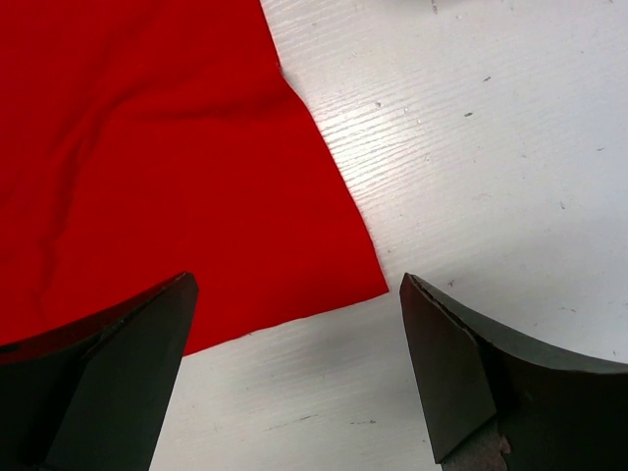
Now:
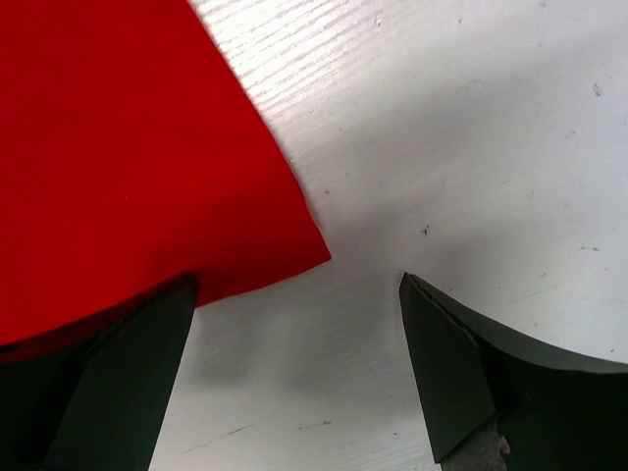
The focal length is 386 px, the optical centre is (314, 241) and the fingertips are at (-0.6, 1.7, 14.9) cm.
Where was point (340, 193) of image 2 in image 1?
[398, 253]
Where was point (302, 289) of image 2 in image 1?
[365, 312]
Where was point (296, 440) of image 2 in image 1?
[348, 432]
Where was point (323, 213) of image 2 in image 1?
[385, 264]
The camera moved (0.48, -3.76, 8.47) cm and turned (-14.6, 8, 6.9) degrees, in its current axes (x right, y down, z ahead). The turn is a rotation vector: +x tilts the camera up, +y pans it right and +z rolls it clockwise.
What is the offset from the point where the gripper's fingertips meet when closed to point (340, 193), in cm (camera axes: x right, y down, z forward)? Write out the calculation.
Same point in image 1: (398, 253)
Lens distortion: small
Without the rotation = (398, 253) rotated by (14.6, -8, -6.9) degrees = (339, 147)
Disparity in y = 147 - 193 = -46 px
Pixels from centre = 147 - 241 = -94 px
Depth = (focal length × move down - pixels from centre × move ahead) / disparity = (386 × (-3.76) - (-94) × 8.47) / (-46) = (-1451.36 - (-796.18)) / (-46) = -655.18 / (-46) = 14.2 cm
Right of the camera = (x - centre x) × depth / focal length = (340 - 314) × 14.2 / 386 = 1.0 cm
Down from the camera = (y - centre y) × depth / focal length = (193 - 241) × 14.2 / 386 = -1.8 cm
Offset = (right, down, depth) - fingertips = (1.0, -1.8, 14.2) - (-0.6, 1.7, 14.9) = (1.6, -3.5, -0.7) cm
Between the fingers? no
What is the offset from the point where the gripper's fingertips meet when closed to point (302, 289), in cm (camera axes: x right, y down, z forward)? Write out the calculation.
Same point in image 1: (365, 312)
Lens distortion: small
Without the rotation = (365, 312) rotated by (14.6, -8, -6.9) degrees = (312, 209)
Disparity in y = 209 - 289 = -80 px
Pixels from centre = 209 - 241 = -32 px
Depth = (focal length × move down - pixels from centre × move ahead) / disparity = (386 × (-3.76) - (-32) × 8.47) / (-80) = (-1451.36 - (-271.04)) / (-80) = -1180.32 / (-80) = 14.8 cm
Right of the camera = (x - centre x) × depth / focal length = (302 - 314) × 14.8 / 386 = -0.5 cm
Down from the camera = (y - centre y) × depth / focal length = (289 - 241) × 14.8 / 386 = 1.8 cm
Offset = (right, down, depth) - fingertips = (-0.5, 1.8, 14.8) - (-0.6, 1.7, 14.9) = (0.1, 0.1, -0.1) cm
Between the fingers? yes
